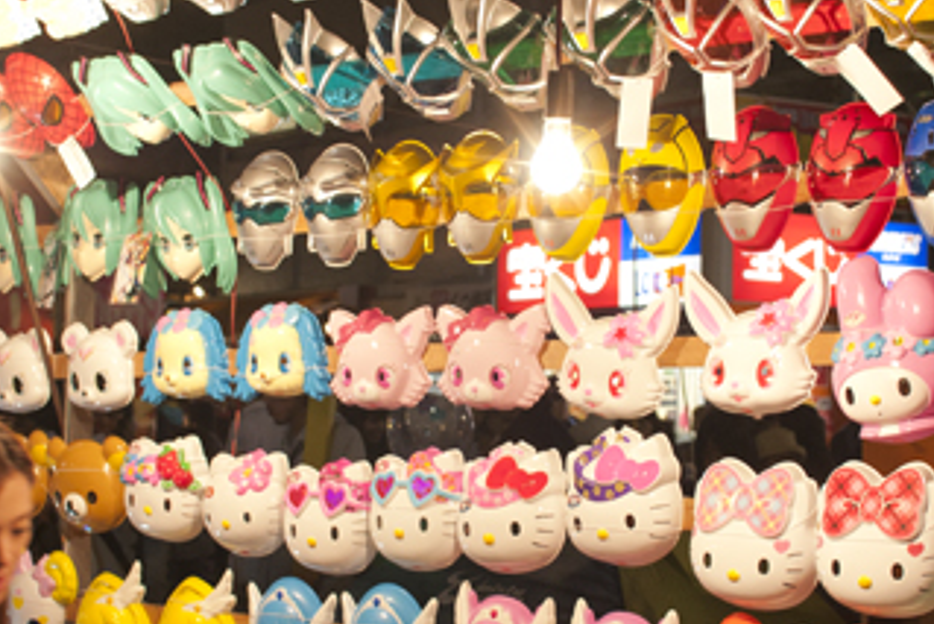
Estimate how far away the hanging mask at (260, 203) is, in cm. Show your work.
Edge pixels: (263, 152), (267, 270)
True span ≈ 25.0 cm
Apparent span = √((267 - 263)² + (270 - 152)²) = 118 px
Focal length ≈ 1450 px
Depth = focal length · true span / apparent span = 1450 · 25.0 / 118 = 307.2 cm
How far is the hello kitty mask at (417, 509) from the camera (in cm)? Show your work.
Edge pixels: (418, 451), (418, 571)
True span ≈ 23.2 cm
Apparent span = 571 - 451 = 120 px
Depth = focal length · true span / apparent span = 1450 · 23.2 / 120 = 280.3 cm
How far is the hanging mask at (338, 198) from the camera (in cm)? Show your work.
Edge pixels: (335, 143), (334, 267)
True span ≈ 25.2 cm
Apparent span = √((335 - 334)² + (267 - 143)²) = 124 px
Depth = focal length · true span / apparent span = 1450 · 25.2 / 124 = 294.7 cm
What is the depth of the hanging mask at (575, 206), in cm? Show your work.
Edge pixels: (572, 126), (572, 261)
True span ≈ 24.4 cm
Apparent span = 261 - 126 = 135 px
Depth = focal length · true span / apparent span = 1450 · 24.4 / 135 = 262.1 cm
